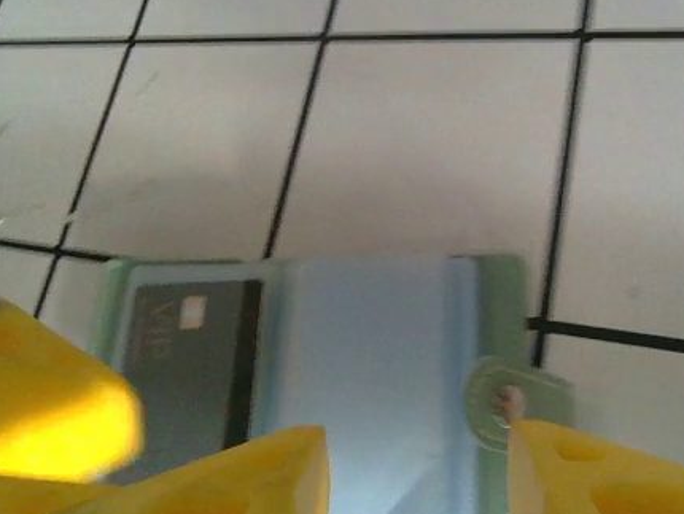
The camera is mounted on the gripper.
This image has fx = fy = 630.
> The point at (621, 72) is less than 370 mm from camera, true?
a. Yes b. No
a
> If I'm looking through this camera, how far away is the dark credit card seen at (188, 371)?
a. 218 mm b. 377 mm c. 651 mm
a
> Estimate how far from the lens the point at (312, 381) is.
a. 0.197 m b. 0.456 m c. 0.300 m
a
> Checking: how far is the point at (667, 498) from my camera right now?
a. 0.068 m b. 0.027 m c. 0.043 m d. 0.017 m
a
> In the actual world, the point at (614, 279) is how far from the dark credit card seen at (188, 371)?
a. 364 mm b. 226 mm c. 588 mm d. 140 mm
d
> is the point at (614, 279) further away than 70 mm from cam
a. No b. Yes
b
